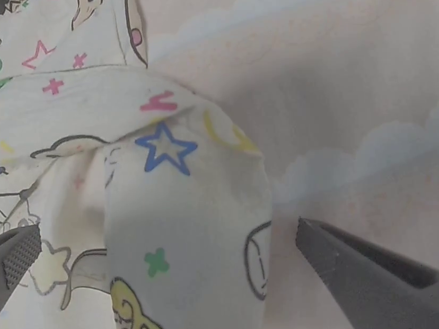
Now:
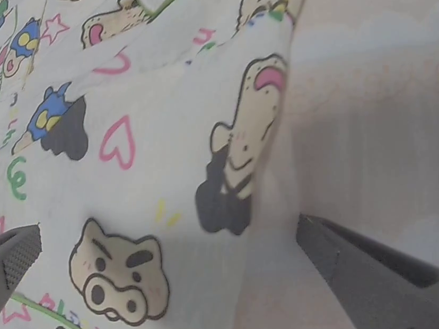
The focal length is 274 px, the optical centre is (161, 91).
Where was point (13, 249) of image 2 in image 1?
on the gripper
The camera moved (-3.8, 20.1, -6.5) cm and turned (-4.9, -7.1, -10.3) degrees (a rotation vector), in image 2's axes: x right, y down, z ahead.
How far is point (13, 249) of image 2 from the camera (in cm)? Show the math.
In image 1: it moves with the camera, so can't triangulate
Depth ~ 7.0 cm
